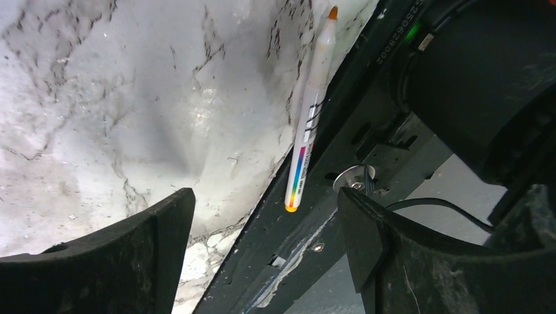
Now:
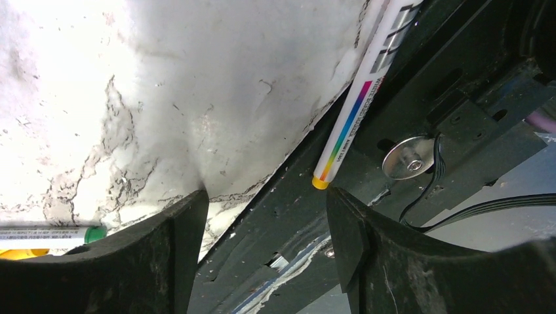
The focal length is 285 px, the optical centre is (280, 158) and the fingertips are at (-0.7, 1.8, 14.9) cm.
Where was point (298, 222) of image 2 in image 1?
[285, 232]
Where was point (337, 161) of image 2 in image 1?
[298, 194]
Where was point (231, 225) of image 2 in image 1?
[233, 245]
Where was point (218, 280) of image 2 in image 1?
[234, 283]
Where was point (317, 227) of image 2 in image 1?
[300, 232]
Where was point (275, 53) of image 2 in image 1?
[233, 141]
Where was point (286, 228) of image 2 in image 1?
[277, 238]
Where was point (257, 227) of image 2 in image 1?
[253, 242]
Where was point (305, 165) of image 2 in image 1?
[277, 196]
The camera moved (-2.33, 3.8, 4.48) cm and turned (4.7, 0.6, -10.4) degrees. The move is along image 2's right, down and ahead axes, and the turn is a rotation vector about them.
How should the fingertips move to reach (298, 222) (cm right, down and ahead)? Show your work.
In image 1: (285, 232)
Lens distortion: small
With the camera's turn undone = (285, 232) rotated by (-4.7, -0.6, 10.4) degrees = (266, 257)
Shift in y = 257 - 222 = 35 px
Pixels from centre = 257 - 158 = 99 px
Depth = (focal length × move down - pixels from centre × move ahead) / shift = (285 × 3.8 - 99 × 4.48) / 35 = (1083 - 443.52) / 35 = 639.48 / 35 = 18.3 cm
Right of the camera = (x - centre x) × depth / focal length = (298 - 280) × 18.3 / 285 = 1.2 cm
Down from the camera = (y - centre y) × depth / focal length = (222 - 158) × 18.3 / 285 = 4.1 cm
From the fingertips = (right, down, depth) - fingertips = (1.2, 4.1, 18.3) - (-0.7, 1.8, 14.9) = (1.9, 2.3, 3.4) cm
Is that point where the fingertips would close? no
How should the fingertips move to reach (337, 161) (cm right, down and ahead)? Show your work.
In image 1: (298, 194)
Lens distortion: small
With the camera's turn undone = (298, 194) rotated by (-4.7, -0.6, 10.4) degrees = (286, 220)
Shift in y = 220 - 161 = 59 px
Pixels from centre = 220 - 158 = 62 px
Depth = (focal length × move down - pixels from centre × move ahead) / shift = (285 × 3.8 - 62 × 4.48) / 59 = (1083 - 277.76) / 59 = 805.24 / 59 = 13.6 cm
Right of the camera = (x - centre x) × depth / focal length = (337 - 280) × 13.6 / 285 = 2.7 cm
Down from the camera = (y - centre y) × depth / focal length = (161 - 158) × 13.6 / 285 = 0.1 cm
From the fingertips = (right, down, depth) - fingertips = (2.7, 0.1, 13.6) - (-0.7, 1.8, 14.9) = (3.4, -1.7, -1.3) cm
Is that point where the fingertips would close? no
